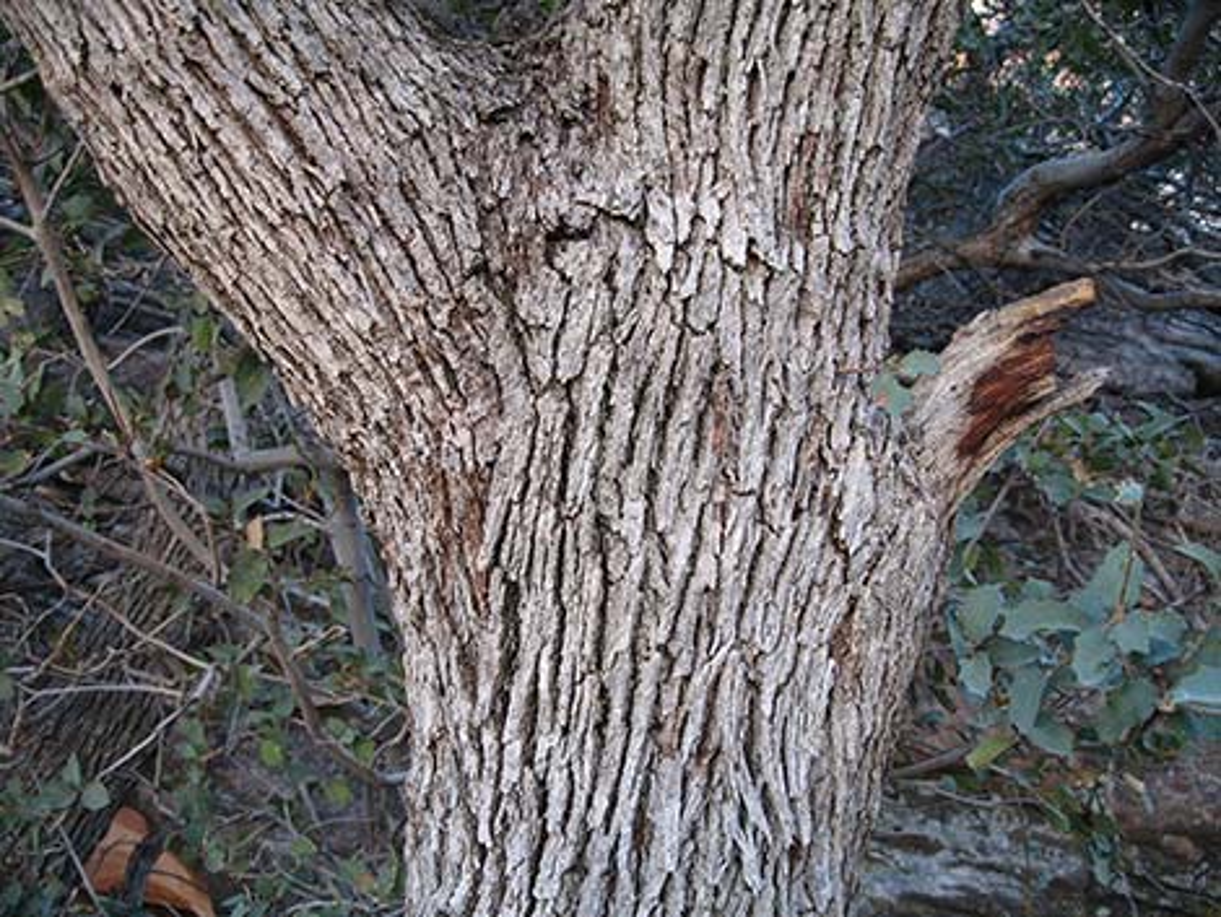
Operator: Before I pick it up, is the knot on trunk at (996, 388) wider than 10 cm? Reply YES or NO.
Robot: NO
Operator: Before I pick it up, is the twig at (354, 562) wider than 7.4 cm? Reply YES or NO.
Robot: NO
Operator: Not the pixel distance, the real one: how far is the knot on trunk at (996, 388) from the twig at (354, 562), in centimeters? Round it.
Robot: approx. 80 cm
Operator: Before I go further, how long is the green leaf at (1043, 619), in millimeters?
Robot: approx. 54 mm
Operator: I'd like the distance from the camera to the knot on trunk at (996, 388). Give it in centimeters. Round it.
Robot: approx. 123 cm
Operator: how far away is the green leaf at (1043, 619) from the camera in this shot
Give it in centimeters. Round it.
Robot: approx. 122 cm
